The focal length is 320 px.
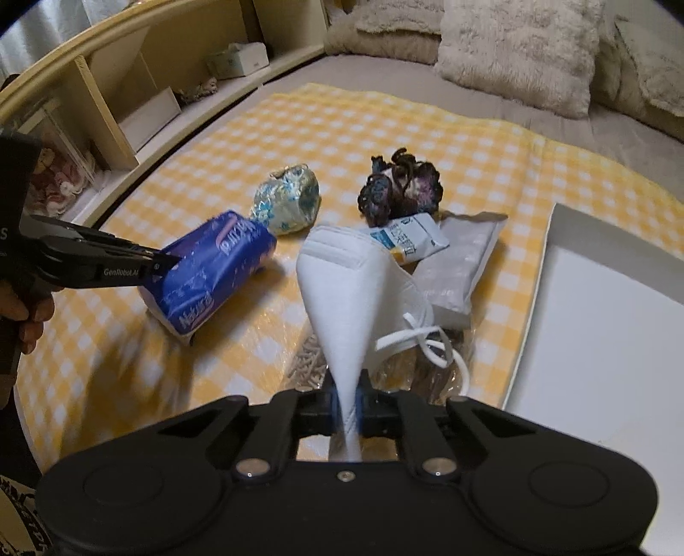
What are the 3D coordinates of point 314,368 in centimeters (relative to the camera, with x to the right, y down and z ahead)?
(-2.6, 5.3, 23.1)

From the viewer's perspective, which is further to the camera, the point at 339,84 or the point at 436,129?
the point at 339,84

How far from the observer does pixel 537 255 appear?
10.88 inches

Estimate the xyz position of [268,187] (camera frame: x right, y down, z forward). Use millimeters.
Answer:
(-87, -119, 322)

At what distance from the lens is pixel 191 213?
0.361 meters

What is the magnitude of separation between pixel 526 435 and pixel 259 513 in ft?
0.208

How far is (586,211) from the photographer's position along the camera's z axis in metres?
0.298

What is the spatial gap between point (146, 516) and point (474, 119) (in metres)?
0.582

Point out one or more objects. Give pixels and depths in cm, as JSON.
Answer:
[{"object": "white mask", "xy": [342, 282], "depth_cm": 13.4}, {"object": "white box", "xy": [599, 342], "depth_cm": 20.9}]

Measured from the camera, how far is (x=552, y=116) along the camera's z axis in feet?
1.450

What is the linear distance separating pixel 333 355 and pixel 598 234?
28.7cm

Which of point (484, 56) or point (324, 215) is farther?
point (484, 56)

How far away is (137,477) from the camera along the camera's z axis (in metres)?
0.044

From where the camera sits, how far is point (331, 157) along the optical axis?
40.8cm

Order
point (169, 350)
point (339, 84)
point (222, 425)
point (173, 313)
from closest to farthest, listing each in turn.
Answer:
1. point (222, 425)
2. point (173, 313)
3. point (169, 350)
4. point (339, 84)

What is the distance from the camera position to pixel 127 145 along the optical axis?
0.392 meters

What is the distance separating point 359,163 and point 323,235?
0.936 feet

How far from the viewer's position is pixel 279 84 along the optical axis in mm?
600
